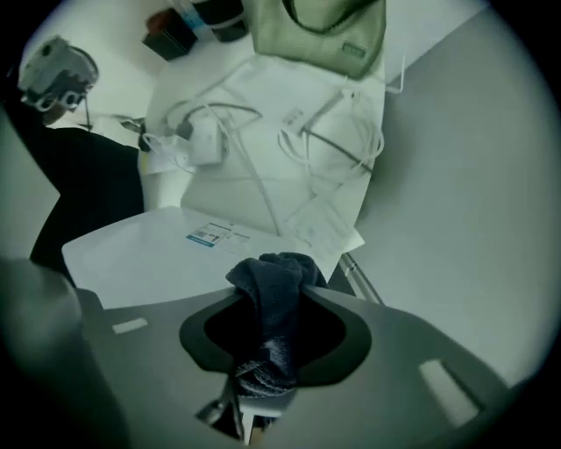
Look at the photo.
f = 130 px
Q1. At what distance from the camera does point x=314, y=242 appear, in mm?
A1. 309 mm

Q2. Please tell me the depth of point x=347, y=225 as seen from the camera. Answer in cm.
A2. 28.8 cm

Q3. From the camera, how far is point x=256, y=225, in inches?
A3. 12.0 in

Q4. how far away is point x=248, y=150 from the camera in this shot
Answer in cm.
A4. 24.9 cm

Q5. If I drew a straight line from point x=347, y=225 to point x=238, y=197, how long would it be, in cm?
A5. 25.6 cm

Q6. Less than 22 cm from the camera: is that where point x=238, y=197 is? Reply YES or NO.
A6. NO

